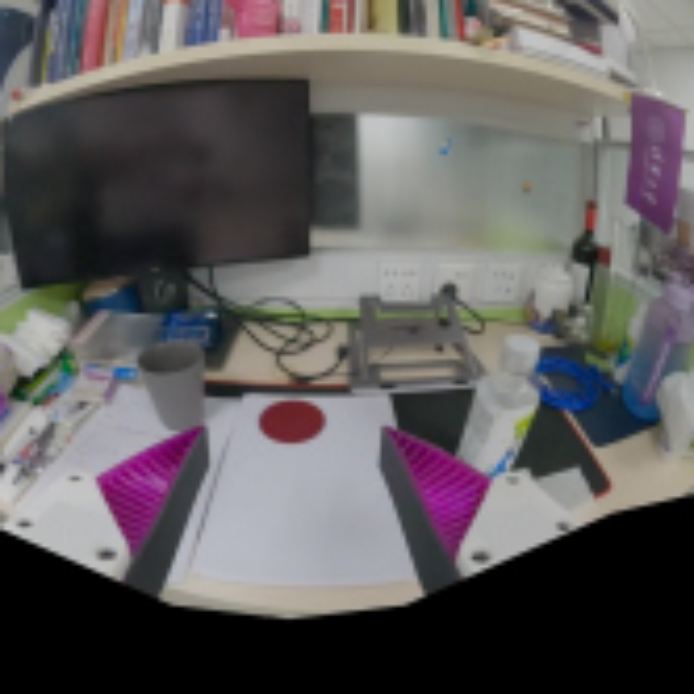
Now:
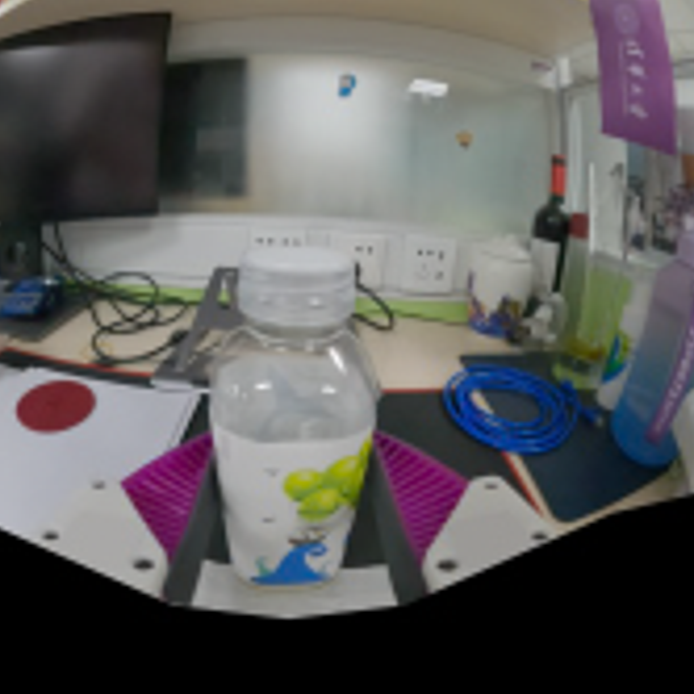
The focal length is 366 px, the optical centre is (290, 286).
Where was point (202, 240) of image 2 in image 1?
[339, 271]
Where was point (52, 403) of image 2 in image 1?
[288, 420]
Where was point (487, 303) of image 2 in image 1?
[542, 311]
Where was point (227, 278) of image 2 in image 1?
[375, 305]
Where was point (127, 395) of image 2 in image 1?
[343, 404]
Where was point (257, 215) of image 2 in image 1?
[380, 249]
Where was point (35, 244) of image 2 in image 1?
[182, 281]
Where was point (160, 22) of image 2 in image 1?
[301, 89]
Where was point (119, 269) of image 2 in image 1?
[263, 295]
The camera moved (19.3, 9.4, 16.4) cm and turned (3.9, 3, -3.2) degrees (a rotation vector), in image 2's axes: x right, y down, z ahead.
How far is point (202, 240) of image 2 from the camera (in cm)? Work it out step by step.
Match in image 1: (339, 271)
Lens distortion: small
Corrected for the turn = (339, 271) rotated by (-3.9, -3, 3.2) degrees = (320, 298)
Parallax in x = 320 - 202 = 118 px
Pixels from centre = 320 - 290 = 30 px
Depth = (focal length * move right - pixels from centre * move ahead) / parallax = (366 * 19.3 - 30 * 16.4) / 118 = (7063.8 - 492) / 118 = 6571.8 / 118 = 55.7 cm
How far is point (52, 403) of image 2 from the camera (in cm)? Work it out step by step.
Match in image 1: (288, 420)
Lens distortion: too large to triangulate
Depth: about 28.3 cm
